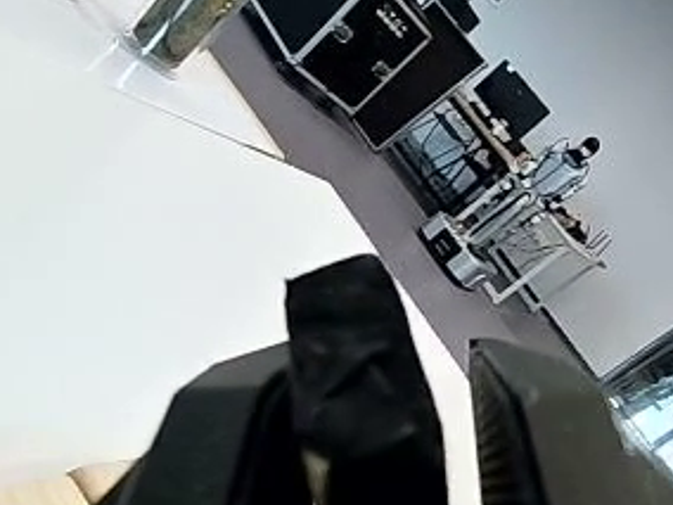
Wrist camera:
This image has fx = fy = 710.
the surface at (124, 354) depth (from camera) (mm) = 360
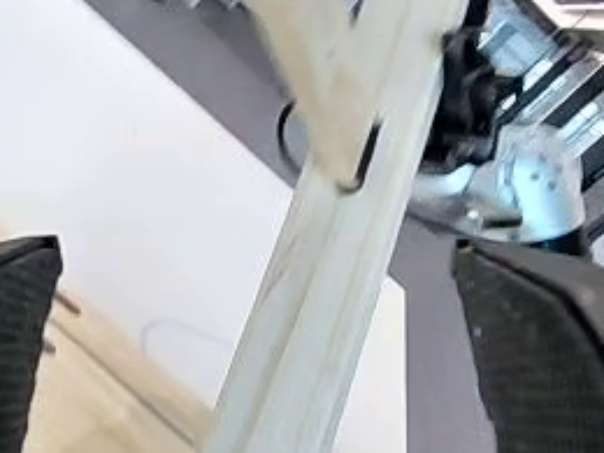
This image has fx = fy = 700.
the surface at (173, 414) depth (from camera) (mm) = 357
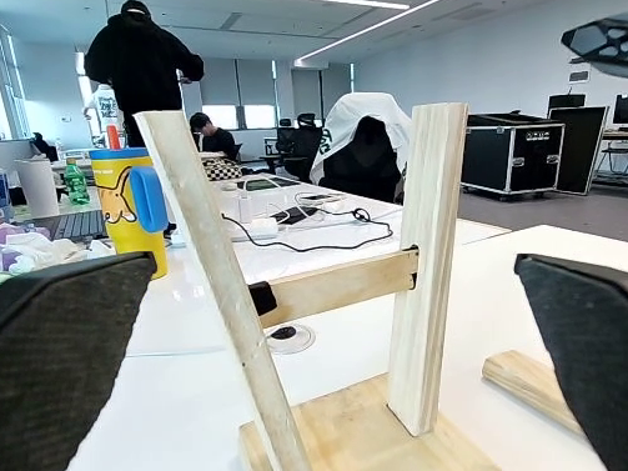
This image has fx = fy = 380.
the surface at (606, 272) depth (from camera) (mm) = 63
